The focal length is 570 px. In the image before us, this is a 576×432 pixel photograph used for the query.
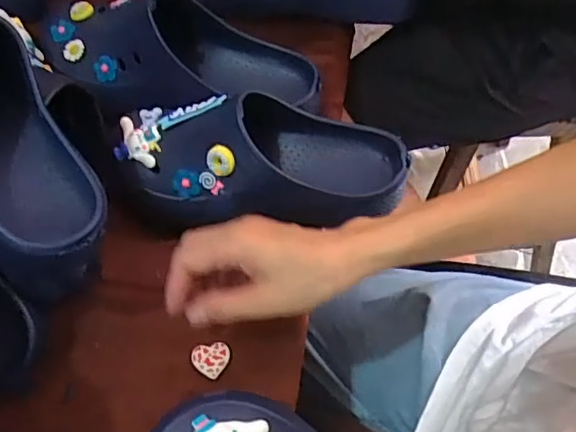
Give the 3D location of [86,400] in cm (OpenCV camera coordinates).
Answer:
(-15.9, 14.5, 44.5)

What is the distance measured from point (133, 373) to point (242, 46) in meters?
0.330

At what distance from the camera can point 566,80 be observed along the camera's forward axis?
0.640 m

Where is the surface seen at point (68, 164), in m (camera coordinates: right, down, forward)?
(-0.155, -0.037, 0.396)

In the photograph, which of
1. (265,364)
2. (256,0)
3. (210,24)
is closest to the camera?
(265,364)

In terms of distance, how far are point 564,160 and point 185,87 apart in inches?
13.13

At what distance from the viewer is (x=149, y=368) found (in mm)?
458

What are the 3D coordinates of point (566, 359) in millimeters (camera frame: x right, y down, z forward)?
(215, 110, 450)

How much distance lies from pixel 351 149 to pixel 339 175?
0.027m

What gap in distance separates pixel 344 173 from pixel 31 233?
0.872 feet

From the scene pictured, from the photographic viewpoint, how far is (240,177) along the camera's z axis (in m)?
0.468

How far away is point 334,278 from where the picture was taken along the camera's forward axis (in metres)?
0.376

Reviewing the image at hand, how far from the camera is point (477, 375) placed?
52.7 cm

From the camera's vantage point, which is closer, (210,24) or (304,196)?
(304,196)

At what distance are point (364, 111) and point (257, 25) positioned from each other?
0.532 feet

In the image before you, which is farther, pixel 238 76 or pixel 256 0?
pixel 256 0

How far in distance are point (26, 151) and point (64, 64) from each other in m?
0.194

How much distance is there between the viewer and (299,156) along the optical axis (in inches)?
20.52

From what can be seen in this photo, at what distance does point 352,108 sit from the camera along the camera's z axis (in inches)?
26.59

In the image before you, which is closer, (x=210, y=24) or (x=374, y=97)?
(x=210, y=24)

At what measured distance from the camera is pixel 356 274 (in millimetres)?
377

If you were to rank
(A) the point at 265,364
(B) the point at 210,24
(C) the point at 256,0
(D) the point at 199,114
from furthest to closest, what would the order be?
(C) the point at 256,0, (B) the point at 210,24, (D) the point at 199,114, (A) the point at 265,364

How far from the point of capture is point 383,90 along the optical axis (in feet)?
2.158
